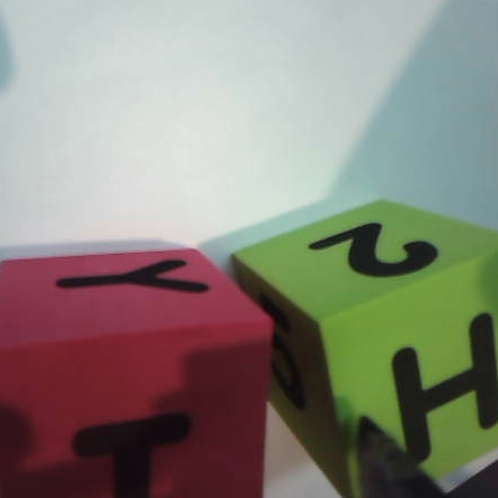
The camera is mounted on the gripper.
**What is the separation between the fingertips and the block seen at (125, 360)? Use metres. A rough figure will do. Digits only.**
0.02

